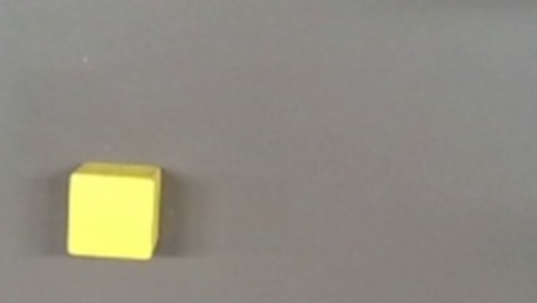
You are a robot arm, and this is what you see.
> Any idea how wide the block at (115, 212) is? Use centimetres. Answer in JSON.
{"answer_cm": 5}
